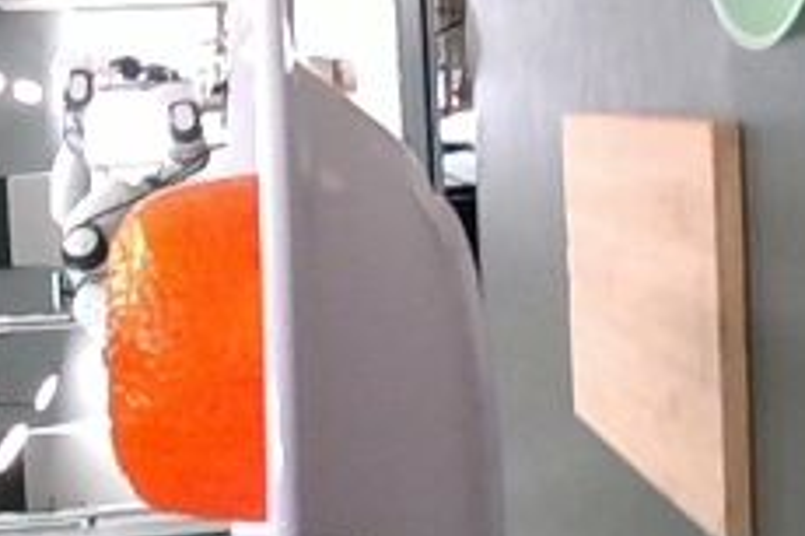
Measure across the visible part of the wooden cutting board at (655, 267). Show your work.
Real span ≈ 23.9 cm
Edge pixels: (651, 118), (663, 493)
Apparent span = √((663 - 651)² + (493 - 118)²) = 375 px
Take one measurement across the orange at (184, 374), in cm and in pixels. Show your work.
Real span ≈ 5.5 cm
Edge pixels: (179, 189), (189, 514)
Apparent span = √((189 - 179)² + (514 - 189)²) = 325 px
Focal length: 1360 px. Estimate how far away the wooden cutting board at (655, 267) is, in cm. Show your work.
Distance from the camera = focal length · real span / apparent span = 1360 · 23.9 / 375 = 86.7 cm
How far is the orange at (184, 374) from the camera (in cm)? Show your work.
Distance from the camera = focal length · real span / apparent span = 1360 · 5.5 / 325 = 23.0 cm
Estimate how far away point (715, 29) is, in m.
0.771
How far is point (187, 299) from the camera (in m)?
0.219
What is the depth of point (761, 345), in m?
0.730
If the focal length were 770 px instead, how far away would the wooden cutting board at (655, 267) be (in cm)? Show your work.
Distance from the camera = focal length · real span / apparent span = 770 · 23.9 / 375 = 49.1 cm
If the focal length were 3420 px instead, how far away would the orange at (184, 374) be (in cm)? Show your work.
Distance from the camera = focal length · real span / apparent span = 3420 · 5.5 / 325 = 57.9 cm
